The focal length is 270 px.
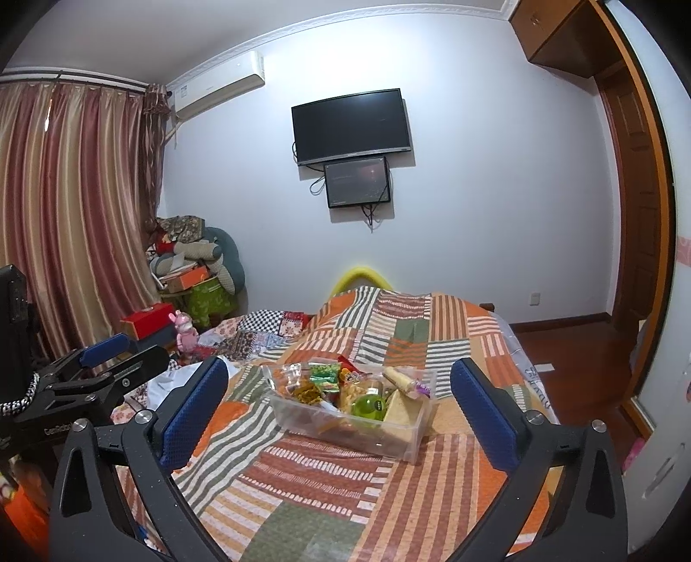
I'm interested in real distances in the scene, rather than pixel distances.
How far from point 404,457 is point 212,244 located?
1.85m

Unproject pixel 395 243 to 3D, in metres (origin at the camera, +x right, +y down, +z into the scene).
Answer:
(0.375, -0.278, 1.669)

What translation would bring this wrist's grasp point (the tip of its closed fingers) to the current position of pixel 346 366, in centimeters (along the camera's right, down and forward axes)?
(1.6, 10.7, 33.7)

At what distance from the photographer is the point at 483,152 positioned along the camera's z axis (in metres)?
1.35

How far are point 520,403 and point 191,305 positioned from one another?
1779mm

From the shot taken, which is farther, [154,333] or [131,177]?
[131,177]

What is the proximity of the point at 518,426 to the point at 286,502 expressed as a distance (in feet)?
1.05

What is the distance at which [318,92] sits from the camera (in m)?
1.47

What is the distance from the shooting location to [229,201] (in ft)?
6.03

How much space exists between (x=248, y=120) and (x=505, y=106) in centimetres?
183.1

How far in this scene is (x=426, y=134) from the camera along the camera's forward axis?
4.632ft

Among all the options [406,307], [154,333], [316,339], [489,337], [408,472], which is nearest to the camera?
[408,472]

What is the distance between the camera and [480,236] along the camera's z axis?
59.98 inches

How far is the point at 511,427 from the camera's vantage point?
2.49 inches

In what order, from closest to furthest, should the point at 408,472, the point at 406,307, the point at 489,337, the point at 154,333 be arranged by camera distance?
the point at 408,472 → the point at 489,337 → the point at 406,307 → the point at 154,333

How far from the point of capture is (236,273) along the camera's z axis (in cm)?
183.6

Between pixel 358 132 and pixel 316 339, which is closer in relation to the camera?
pixel 316 339

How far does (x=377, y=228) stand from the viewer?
65.62 inches

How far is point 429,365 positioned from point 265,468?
46.6 cm

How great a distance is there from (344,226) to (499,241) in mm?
1038

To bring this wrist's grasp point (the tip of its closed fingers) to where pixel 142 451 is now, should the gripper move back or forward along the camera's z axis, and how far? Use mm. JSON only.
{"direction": "back", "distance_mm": 79}

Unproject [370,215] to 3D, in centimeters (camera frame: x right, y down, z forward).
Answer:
(21.3, -45.1, 164.8)

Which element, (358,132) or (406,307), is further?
(358,132)

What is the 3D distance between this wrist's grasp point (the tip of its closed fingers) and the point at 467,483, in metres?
0.29

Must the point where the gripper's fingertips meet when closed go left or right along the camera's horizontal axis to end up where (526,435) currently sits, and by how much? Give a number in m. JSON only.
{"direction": "right", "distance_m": 0.058}

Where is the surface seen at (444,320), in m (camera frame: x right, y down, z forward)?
(0.340, 0.107, 0.795)

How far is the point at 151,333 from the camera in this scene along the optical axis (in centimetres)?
102.9
